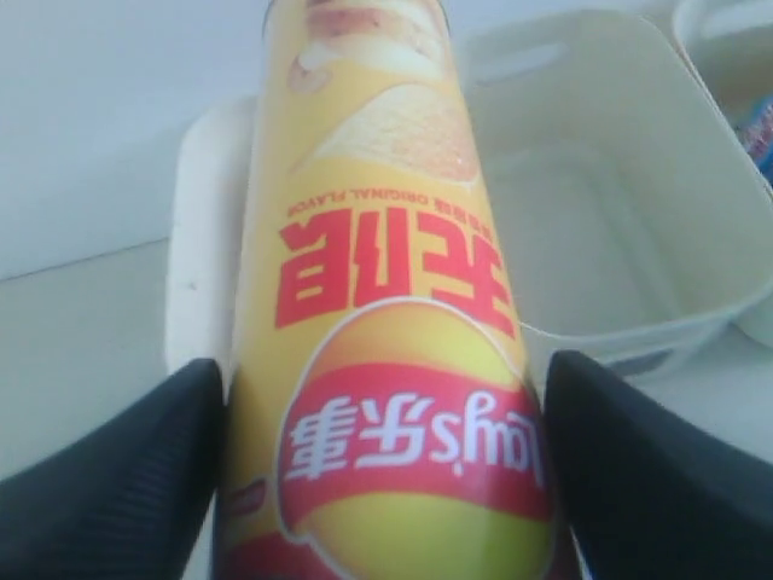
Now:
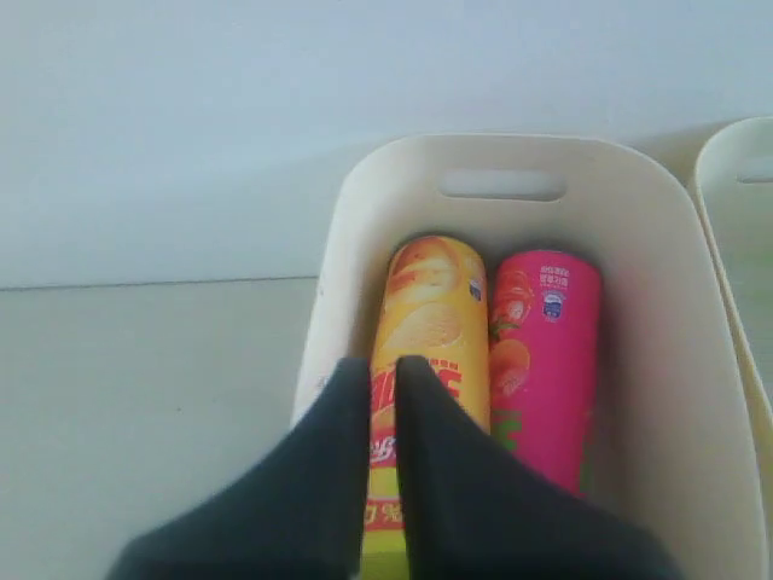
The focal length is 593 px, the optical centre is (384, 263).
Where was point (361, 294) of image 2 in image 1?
[226, 221]
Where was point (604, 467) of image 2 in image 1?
hidden
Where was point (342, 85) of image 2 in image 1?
[158, 69]
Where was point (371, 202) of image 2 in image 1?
[213, 150]
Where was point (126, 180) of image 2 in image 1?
[31, 172]
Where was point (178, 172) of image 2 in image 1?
[66, 158]
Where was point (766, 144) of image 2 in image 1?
[482, 51]
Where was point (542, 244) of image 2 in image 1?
hidden
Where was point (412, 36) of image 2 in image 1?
[191, 26]
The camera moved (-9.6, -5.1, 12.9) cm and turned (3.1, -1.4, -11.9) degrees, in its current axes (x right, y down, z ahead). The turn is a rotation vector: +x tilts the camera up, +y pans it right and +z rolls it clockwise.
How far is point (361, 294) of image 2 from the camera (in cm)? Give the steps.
Same point in image 1: (226, 221)
Lens distortion: small
Without the rotation = (226, 221) rotated by (-3.1, 1.4, 11.9) degrees = (250, 223)
Shift in x = 250 - 361 = -111 px
Pixels from centre = 250 - 384 = -134 px
Depth = (focal length * move right - pixels from centre * move ahead) / shift = (593 * (-9.6) - (-134) * 12.9) / (-111) = (-5692.8 - (-1728.6)) / (-111) = -3964.2 / (-111) = 35.7 cm
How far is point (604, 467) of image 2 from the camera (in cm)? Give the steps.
Same point in image 1: hidden, so can't triangulate
Estimated depth ~ 35.7 cm
